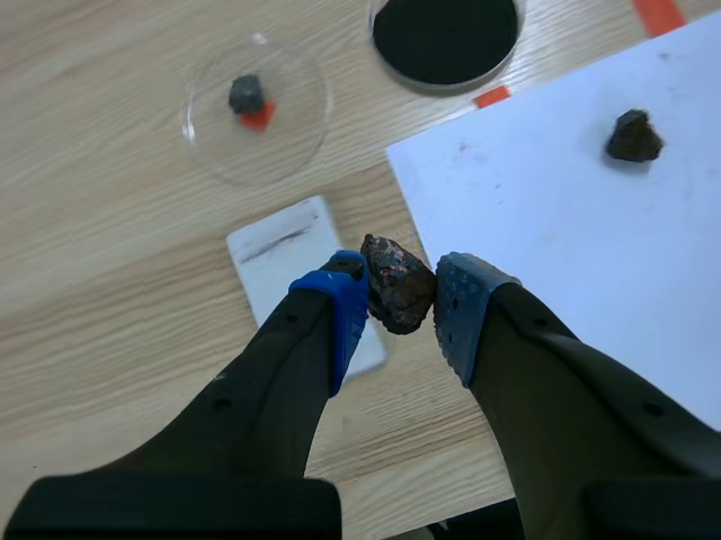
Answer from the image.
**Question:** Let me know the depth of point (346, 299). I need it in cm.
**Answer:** Approximately 12 centimetres.

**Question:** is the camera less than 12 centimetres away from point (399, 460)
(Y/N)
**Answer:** N.

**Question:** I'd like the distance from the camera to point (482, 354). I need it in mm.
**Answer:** Approximately 116 millimetres.

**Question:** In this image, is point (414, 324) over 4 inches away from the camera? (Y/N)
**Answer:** Y.

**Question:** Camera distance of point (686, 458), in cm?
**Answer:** Approximately 6 centimetres.

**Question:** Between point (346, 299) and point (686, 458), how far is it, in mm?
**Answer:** Approximately 77 millimetres.

